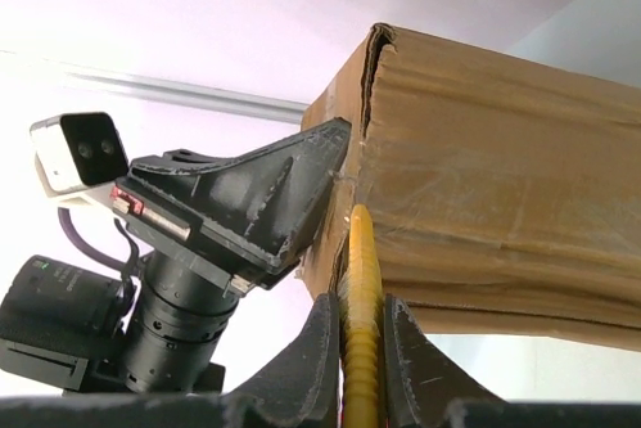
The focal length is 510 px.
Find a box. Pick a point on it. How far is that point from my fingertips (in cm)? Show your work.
Where the fingertips would meet: pixel (381, 296), depth ≈ 14.9 cm
Box: pixel (546, 202), depth ≈ 22.9 cm
Forward = object depth - fingertip depth = 22.9 - 14.9 = 8.0 cm
Right of the fingertips ≈ 7.3 cm
Down from the fingertips ≈ -3.4 cm
Straight-line distance = sqrt(forward^2 + right^2 + down^2) = sqrt(8.0^2 + 7.3^2 + (-3.4)^2) = 11.4 cm
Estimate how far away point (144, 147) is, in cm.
77.3
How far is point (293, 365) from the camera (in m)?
0.092
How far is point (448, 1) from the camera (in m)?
0.437
